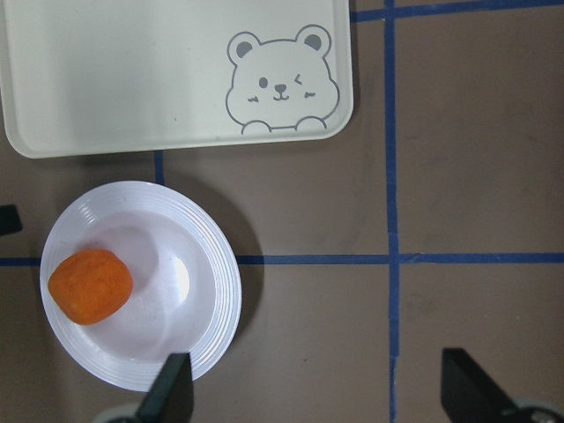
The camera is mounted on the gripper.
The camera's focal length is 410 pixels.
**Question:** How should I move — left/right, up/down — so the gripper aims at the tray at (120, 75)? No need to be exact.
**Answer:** 19 cm left, then 18 cm up.

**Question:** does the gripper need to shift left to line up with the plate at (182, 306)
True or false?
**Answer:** True.

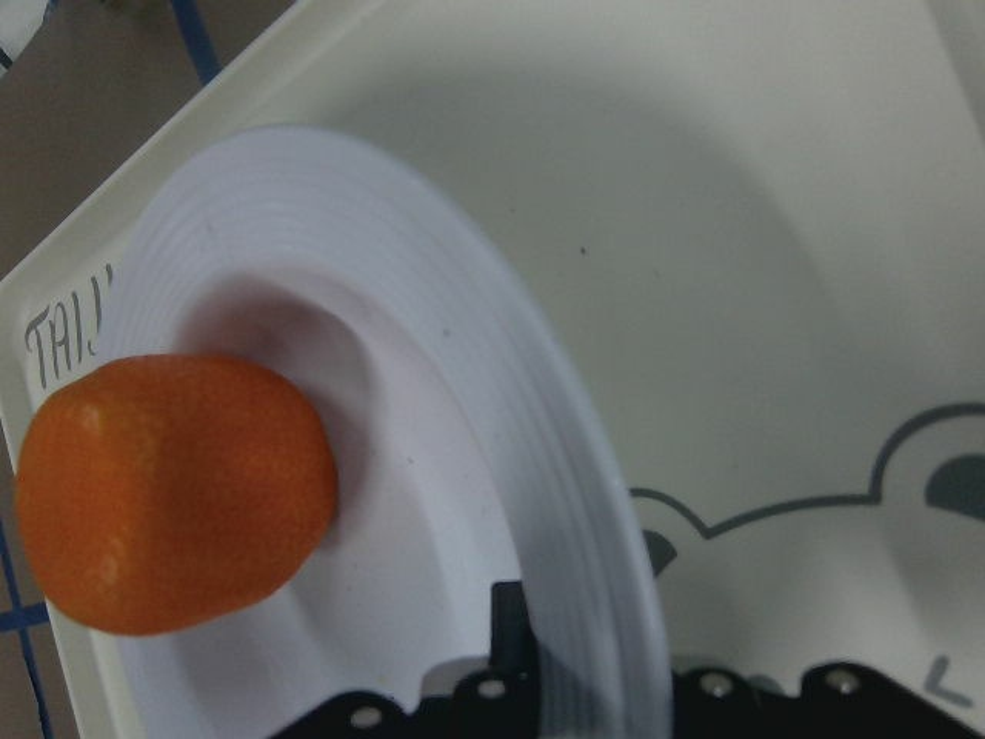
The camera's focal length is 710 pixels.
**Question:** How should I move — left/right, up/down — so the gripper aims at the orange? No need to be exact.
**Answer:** 8 cm left, then 4 cm up.

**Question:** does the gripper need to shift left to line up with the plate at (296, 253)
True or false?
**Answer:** True.

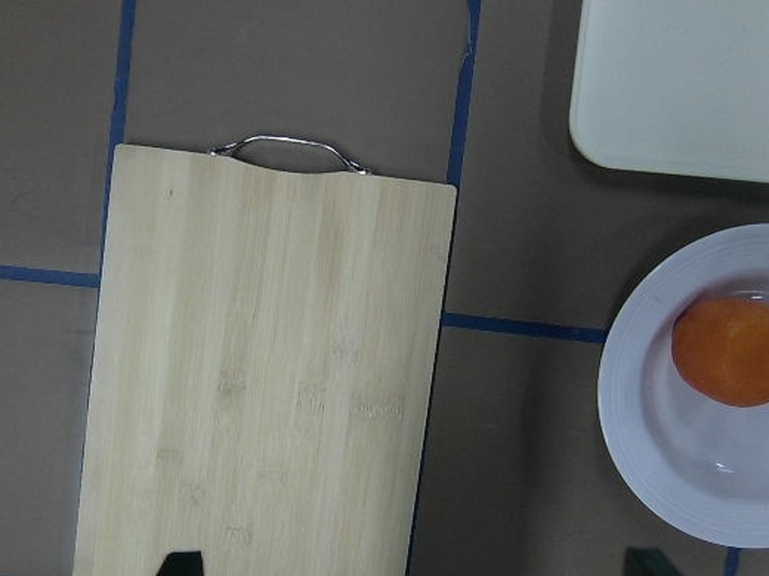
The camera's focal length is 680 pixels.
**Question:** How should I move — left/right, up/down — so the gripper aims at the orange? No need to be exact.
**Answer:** 23 cm right, then 1 cm up.

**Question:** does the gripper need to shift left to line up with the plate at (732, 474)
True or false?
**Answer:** False.

